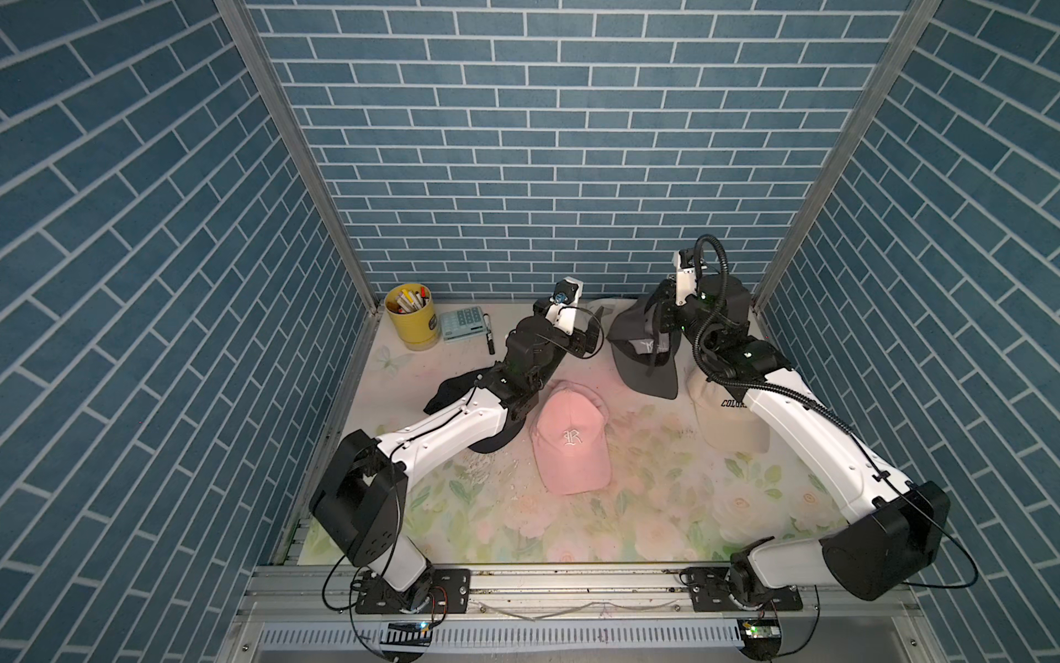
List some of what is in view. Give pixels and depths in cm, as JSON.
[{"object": "yellow pen holder cup", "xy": [413, 315], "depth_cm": 100.3}]
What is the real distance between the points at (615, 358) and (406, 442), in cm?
57.7
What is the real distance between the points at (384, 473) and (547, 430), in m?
0.50
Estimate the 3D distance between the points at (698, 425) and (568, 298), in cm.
54.2
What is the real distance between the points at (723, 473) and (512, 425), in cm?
55.2
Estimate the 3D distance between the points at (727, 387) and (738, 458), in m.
0.47
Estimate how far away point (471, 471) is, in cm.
90.0
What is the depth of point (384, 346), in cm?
112.9
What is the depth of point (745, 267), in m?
1.18
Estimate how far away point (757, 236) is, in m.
1.09
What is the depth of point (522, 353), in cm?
57.4
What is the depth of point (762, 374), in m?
0.53
